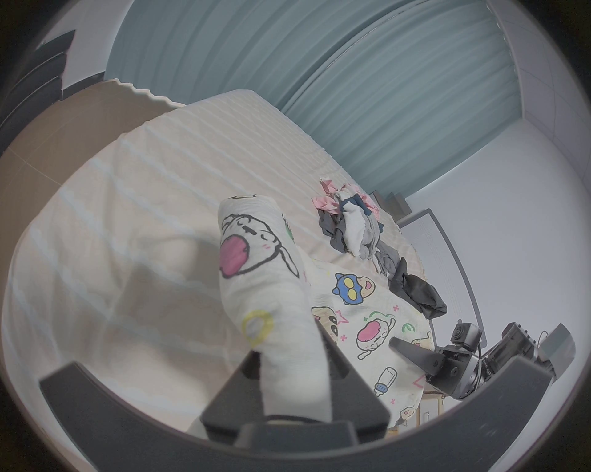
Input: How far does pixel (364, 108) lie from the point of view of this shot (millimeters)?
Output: approximately 967 millimeters
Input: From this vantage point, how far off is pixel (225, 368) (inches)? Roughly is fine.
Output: approximately 6 inches
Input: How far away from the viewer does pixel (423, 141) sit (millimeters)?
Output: approximately 1120 millimeters
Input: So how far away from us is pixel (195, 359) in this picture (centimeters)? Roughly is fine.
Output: approximately 14 centimeters
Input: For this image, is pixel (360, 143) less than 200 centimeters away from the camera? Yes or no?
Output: yes
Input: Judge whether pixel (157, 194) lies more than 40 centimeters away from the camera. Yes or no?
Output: no
